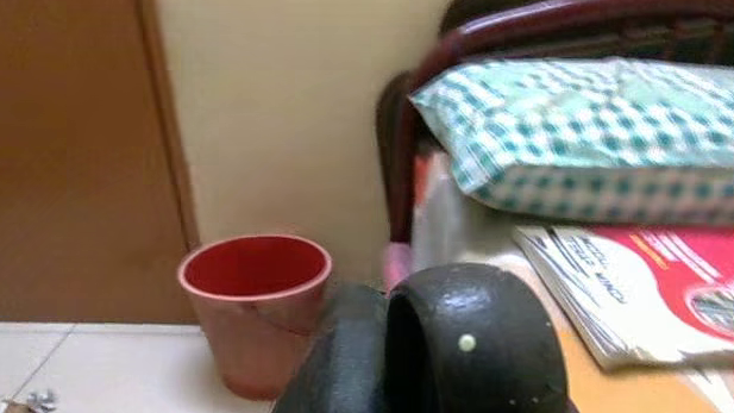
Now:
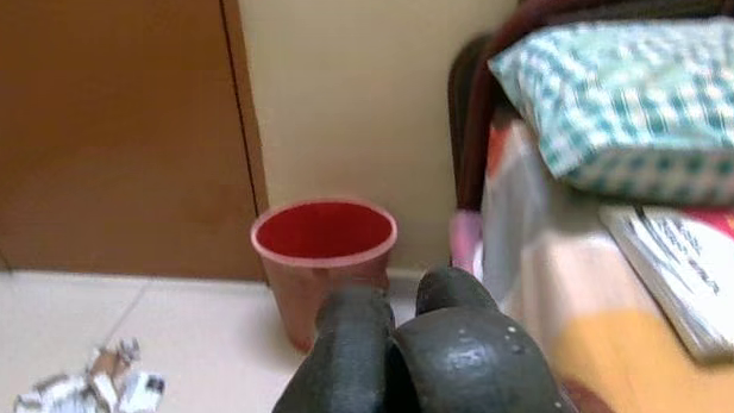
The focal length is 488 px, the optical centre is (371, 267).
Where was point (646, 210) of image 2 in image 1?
[556, 228]
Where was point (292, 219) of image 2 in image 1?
[223, 256]
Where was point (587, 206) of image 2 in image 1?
[501, 227]
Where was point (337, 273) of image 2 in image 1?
[270, 308]
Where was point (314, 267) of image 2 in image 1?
[247, 303]
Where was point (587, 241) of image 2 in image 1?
[500, 258]
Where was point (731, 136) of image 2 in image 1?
[626, 156]
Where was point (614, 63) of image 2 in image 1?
[519, 92]
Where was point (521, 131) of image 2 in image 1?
[441, 159]
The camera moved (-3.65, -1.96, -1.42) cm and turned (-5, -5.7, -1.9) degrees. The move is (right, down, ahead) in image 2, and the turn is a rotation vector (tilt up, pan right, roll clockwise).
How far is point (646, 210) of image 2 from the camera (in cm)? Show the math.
Same point in image 1: (556, 228)
Lens distortion: small
Corrected for the turn = (556, 228) rotated by (5, 5.7, 1.9) degrees = (618, 189)
Shift in x = 618 - 646 = -28 px
Pixels from centre = 618 - 371 = 247 px
Depth = (focal length × move right - pixels from centre × move ahead) / shift = (488 × (-3.65) - 247 × (-1.42)) / (-28) = (-1781.2 - (-350.74)) / (-28) = -1430.46 / (-28) = 51.1 cm
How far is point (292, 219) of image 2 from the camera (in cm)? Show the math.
Same point in image 1: (223, 256)
Lens distortion: small
Corrected for the turn = (223, 256) rotated by (5, 5.7, 1.9) degrees = (275, 210)
Shift in x = 275 - 292 = -17 px
Pixels from centre = 275 - 371 = -96 px
Depth = (focal length × move right - pixels from centre × move ahead) / shift = (488 × (-3.65) - (-96) × (-1.42)) / (-17) = (-1781.2 - 136.32) / (-17) = -1917.52 / (-17) = 112.8 cm
